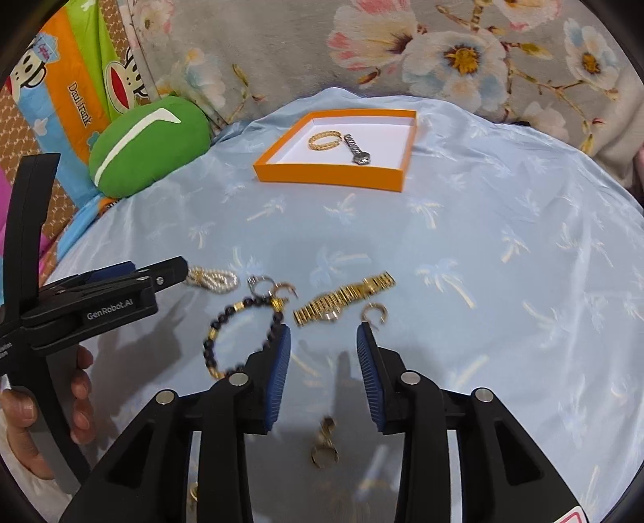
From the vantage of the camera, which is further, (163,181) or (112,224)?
(163,181)

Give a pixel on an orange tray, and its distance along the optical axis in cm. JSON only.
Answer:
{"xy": [330, 177], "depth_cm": 29.1}

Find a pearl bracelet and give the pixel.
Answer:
(213, 278)

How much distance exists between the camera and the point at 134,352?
0.537 ft

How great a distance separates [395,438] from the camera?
0.108 m

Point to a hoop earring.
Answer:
[374, 312]

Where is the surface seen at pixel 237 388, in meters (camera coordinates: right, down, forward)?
(-0.027, 0.037, 0.069)

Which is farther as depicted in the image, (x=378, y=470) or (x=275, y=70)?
(x=275, y=70)

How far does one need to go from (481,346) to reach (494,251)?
0.328ft

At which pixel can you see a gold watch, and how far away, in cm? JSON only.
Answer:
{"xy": [342, 304], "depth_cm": 17.2}

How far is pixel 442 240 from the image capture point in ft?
0.679

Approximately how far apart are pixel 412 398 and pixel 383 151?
1.135 ft

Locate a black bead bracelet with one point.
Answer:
(242, 334)

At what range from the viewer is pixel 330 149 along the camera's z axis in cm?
36.0

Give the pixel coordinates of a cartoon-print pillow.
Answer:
[73,93]

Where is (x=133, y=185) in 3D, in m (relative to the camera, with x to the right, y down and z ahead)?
(-0.453, -0.203, 0.438)

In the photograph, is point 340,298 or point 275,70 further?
point 275,70

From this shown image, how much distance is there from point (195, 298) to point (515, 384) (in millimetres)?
255

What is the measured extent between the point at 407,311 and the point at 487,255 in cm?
10.0

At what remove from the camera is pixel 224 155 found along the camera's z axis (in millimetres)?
418

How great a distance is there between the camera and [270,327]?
17.0cm

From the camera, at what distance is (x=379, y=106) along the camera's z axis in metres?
0.370

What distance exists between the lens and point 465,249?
0.196m
